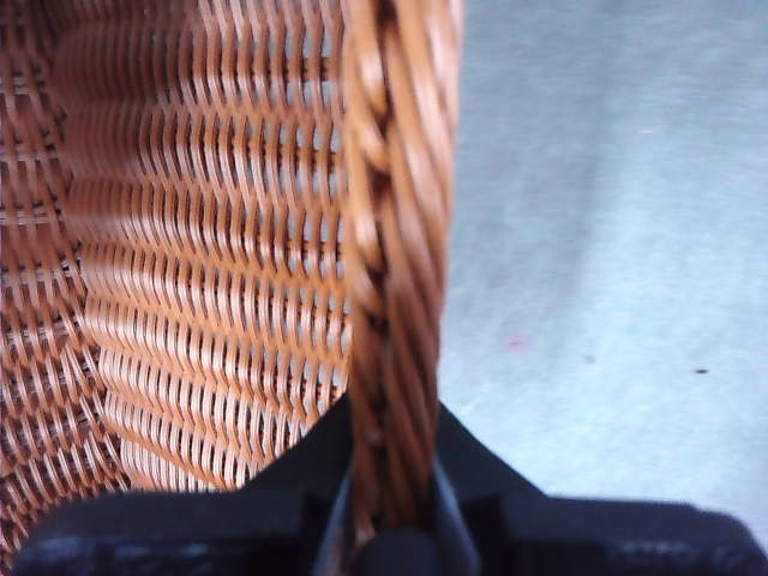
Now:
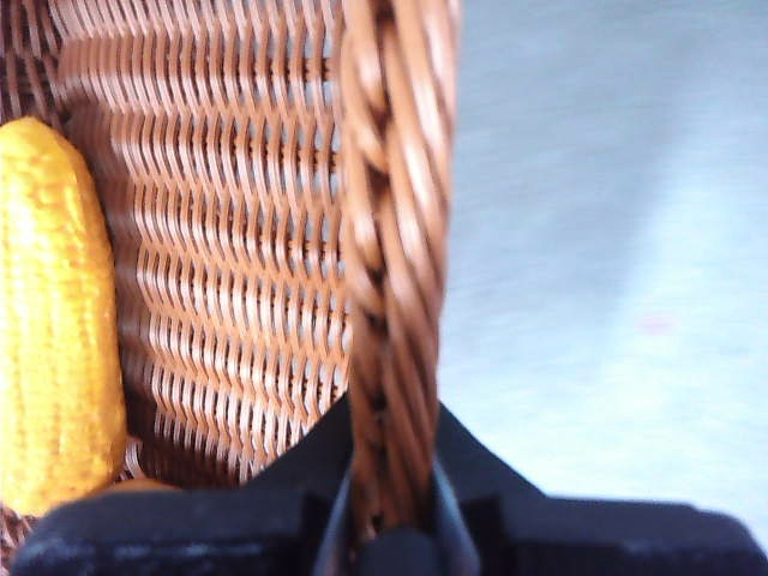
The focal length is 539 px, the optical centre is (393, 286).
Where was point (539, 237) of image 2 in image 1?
hidden
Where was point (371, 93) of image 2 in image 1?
moved
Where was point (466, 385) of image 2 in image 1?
hidden
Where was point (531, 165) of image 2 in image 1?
hidden
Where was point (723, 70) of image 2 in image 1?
[532, 108]
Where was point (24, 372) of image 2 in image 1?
out of view
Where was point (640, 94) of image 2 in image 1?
[463, 137]
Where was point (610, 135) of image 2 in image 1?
hidden
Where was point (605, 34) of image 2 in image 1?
hidden
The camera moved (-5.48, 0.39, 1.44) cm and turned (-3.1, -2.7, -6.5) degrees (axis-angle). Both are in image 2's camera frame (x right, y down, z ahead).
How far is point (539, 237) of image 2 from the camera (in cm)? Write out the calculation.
Same point in image 1: hidden, so can't triangulate
Estimated depth ≈ 26.6 cm
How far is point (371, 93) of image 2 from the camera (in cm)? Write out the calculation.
Same point in image 1: it moved, so can't triangulate
Estimated depth ≈ 7.6 cm
